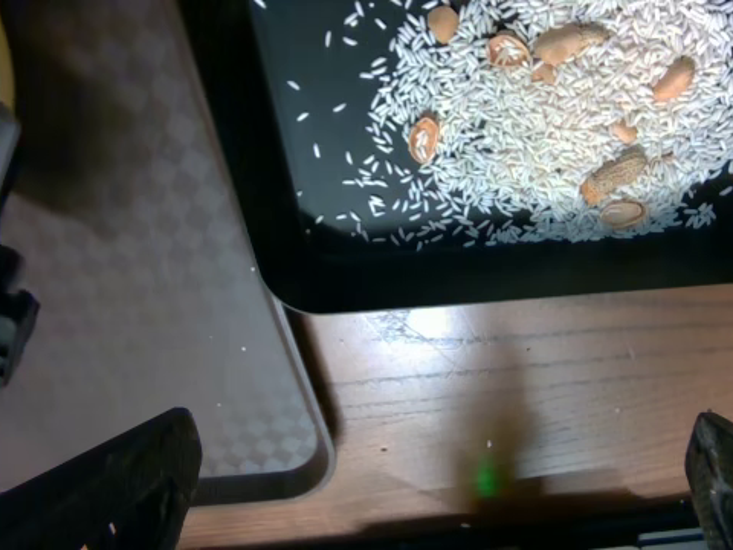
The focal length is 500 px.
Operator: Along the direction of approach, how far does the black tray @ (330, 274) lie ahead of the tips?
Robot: 6.2 in from the fingertips.
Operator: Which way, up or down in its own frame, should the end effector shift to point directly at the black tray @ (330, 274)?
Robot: Move the gripper down.
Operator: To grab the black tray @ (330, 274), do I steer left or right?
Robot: Left!
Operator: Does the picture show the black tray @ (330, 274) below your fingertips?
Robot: No.
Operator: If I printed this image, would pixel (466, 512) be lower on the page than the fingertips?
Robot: Yes.
